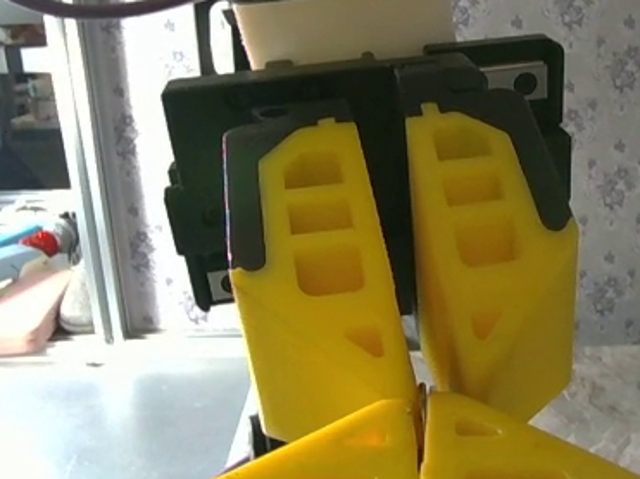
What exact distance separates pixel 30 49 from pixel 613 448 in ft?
2.421

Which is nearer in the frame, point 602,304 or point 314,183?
point 314,183

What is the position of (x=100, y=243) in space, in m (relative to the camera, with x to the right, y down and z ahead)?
(-0.227, 0.003, 0.746)

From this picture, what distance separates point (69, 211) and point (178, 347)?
480 millimetres

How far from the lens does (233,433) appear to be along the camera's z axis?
2.043 feet

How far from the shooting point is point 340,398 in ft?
0.332

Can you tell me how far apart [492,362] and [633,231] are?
696 mm

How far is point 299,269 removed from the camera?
113mm

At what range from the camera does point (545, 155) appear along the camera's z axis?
0.121 metres

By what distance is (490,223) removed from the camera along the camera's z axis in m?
0.112

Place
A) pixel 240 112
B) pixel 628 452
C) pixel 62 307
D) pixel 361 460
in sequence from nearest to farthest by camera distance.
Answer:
pixel 361 460
pixel 240 112
pixel 628 452
pixel 62 307

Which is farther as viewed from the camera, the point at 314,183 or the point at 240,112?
the point at 240,112

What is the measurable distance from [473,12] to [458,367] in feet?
2.006

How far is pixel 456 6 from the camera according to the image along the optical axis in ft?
2.106

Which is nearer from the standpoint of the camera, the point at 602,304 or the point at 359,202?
the point at 359,202

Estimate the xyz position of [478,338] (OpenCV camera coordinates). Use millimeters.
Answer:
(23, 14, 98)

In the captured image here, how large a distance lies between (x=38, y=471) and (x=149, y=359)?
171 millimetres

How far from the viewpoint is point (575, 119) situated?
67.1 cm

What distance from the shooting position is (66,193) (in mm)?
1230

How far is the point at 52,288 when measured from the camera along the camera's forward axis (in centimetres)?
85.9

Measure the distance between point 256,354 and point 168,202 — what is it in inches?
2.44

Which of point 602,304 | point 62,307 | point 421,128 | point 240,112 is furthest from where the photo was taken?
point 62,307

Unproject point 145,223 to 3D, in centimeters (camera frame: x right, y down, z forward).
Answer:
(-18.5, -1.9, 76.1)
